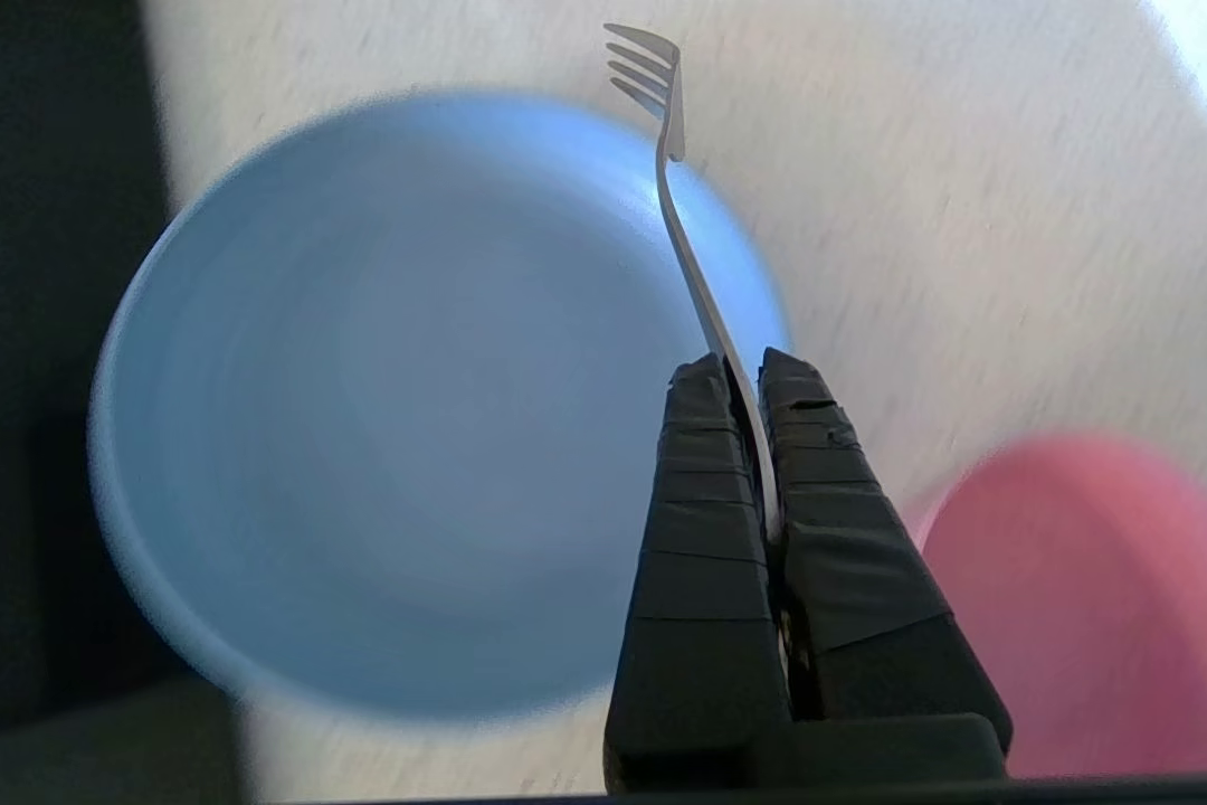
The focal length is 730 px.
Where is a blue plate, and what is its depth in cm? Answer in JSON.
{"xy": [366, 425], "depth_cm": 23.2}
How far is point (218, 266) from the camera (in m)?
0.221
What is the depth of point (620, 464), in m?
0.240
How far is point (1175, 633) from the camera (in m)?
0.207
